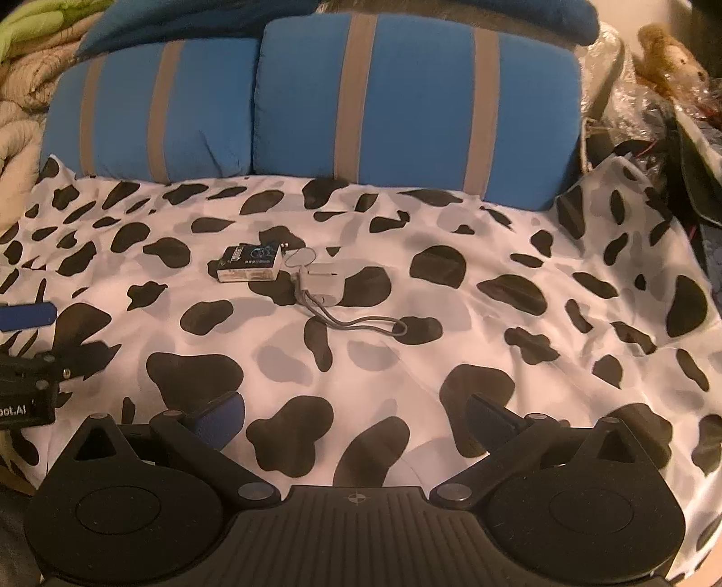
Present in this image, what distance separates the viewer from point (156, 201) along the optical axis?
0.553 meters

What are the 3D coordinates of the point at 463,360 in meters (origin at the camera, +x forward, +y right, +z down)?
(0.303, 0.099, 0.044)

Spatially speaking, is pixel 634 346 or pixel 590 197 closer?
pixel 634 346

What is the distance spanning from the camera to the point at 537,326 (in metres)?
0.338

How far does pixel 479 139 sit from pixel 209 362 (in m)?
0.506

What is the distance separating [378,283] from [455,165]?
27.8 centimetres

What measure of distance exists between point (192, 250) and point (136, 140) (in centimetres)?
35.5

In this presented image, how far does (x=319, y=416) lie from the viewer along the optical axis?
0.872ft

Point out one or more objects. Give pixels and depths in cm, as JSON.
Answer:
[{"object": "grey corded pouch", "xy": [317, 283], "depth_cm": 36.7}, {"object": "small dark box", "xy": [249, 263], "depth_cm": 38.0}, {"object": "white black-spotted cloth", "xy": [406, 324], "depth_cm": 34.0}]

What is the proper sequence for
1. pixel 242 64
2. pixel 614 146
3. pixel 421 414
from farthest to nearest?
1. pixel 242 64
2. pixel 614 146
3. pixel 421 414

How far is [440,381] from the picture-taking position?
0.288 meters

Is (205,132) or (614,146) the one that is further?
(205,132)

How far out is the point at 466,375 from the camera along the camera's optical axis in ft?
0.957

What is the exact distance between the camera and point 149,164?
0.550m

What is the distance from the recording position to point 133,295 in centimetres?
36.4

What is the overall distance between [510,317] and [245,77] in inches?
23.81

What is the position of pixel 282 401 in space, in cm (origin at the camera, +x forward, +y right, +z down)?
(27.8, -6.4, 7.5)

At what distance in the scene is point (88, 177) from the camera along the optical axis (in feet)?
1.784
